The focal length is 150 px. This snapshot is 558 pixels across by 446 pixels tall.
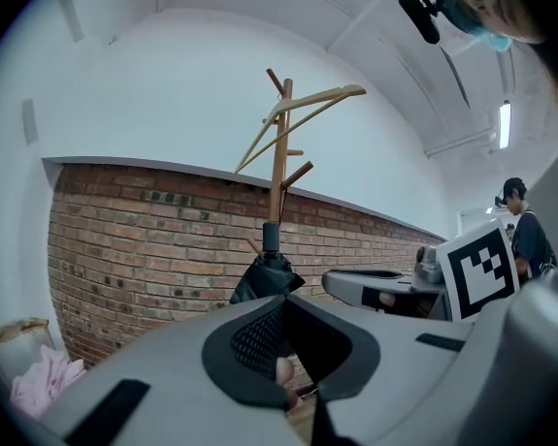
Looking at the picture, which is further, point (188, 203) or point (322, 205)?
point (322, 205)

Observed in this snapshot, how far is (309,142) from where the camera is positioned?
695 millimetres

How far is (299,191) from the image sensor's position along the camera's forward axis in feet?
2.25

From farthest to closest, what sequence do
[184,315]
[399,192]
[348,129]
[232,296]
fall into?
[399,192] > [348,129] > [184,315] > [232,296]

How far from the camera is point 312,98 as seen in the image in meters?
0.26

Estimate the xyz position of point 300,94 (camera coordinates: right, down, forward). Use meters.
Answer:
(0.125, -0.780, 0.719)

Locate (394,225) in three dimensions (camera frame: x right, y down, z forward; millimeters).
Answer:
(1124, 17, 1206)

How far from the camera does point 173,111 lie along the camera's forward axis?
1.479ft

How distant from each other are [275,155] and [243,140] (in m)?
0.30

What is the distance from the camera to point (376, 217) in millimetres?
1080

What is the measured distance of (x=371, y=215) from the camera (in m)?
1.05

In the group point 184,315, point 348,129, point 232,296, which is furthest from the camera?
point 348,129

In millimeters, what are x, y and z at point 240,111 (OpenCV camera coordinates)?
(-176, -505, 565)

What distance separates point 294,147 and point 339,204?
0.40 meters

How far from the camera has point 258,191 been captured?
0.72 metres

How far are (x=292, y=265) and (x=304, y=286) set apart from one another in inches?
5.81

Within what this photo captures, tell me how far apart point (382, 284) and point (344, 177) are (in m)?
0.78

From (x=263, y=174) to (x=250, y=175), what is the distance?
2.11 inches

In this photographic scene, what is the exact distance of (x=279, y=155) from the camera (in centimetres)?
35.5

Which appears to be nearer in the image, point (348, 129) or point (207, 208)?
point (207, 208)

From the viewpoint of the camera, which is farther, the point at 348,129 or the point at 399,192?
the point at 399,192

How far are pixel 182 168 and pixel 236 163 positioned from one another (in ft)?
0.71

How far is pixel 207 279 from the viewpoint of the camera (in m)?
0.59
